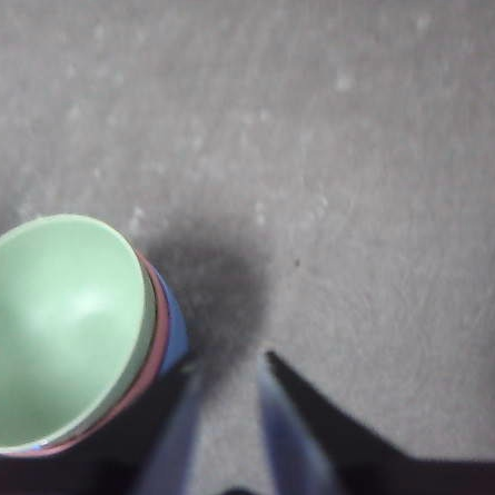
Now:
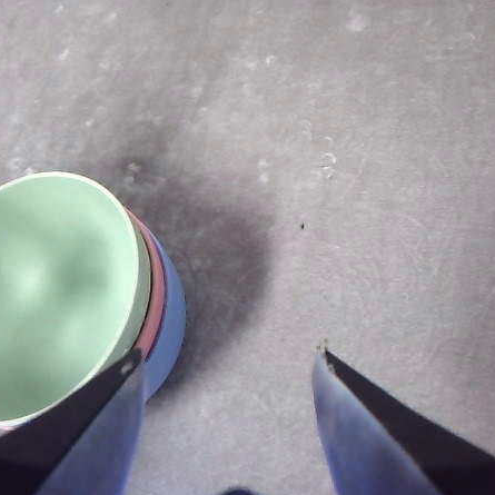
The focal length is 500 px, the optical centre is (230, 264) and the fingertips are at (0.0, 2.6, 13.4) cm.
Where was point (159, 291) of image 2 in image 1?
[163, 324]
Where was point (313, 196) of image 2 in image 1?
[306, 235]
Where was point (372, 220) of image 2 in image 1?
[362, 257]
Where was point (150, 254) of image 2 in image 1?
[155, 290]
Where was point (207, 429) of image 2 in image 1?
[207, 458]
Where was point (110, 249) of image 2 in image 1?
[118, 287]
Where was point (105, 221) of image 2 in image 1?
[113, 260]
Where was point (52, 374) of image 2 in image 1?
[59, 403]
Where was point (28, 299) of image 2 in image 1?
[37, 334]
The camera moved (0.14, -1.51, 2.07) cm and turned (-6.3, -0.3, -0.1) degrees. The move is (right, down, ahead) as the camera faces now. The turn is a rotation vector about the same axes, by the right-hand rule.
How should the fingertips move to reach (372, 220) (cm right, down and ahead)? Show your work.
In image 1: (362, 257)
Lens distortion: small
With the camera's turn undone = (362, 257) rotated by (6.3, 0.3, 0.1) degrees = (366, 202)
Parallax in y = 202 − 220 = -18 px
Pixels from centre = 202 − 264 = -62 px
Depth = (focal length × move down − pixels from centre × move ahead) / parallax = (500 × (-1.51) − (-62) × 2.07) / (-18) = (-755 − (-128.34)) / (-18) = -626.66 / (-18) = 34.8 cm
Right of the camera = (x − centre x) × depth / focal length = (372 − 230) × 34.8 / 500 = 9.9 cm
Down from the camera = (y − centre y) × depth / focal length = (220 − 264) × 34.8 / 500 = -3.1 cm
From the fingertips = (right, down, depth) − fingertips = (9.9, -3.1, 34.8) − (0.0, 2.6, 13.4) = (9.9, -5.7, 21.4) cm
Would closing now pinch that exact spot? no
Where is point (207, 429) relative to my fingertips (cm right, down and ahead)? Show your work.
In image 1: (207, 458)
Lens distortion: small
With the camera's turn undone = (207, 458) rotated by (6.3, 0.3, 0.1) degrees = (210, 397)
Parallax in y = 397 − 429 = -32 px
Pixels from centre = 397 − 264 = 133 px
Depth = (focal length × move down − pixels from centre × move ahead) / parallax = (500 × (-1.51) − 133 × 2.07) / (-32) = (-755 − 275.31) / (-32) = -1030.31 / (-32) = 32.2 cm
Right of the camera = (x − centre x) × depth / focal length = (207 − 230) × 32.2 / 500 = -1.5 cm
Down from the camera = (y − centre y) × depth / focal length = (429 − 264) × 32.2 / 500 = 10.6 cm
From the fingertips = (right, down, depth) − fingertips = (-1.5, 10.6, 32.2) − (0.0, 2.6, 13.4) = (-1.5, 8.0, 18.8) cm
Would closing now pinch that exact spot? no
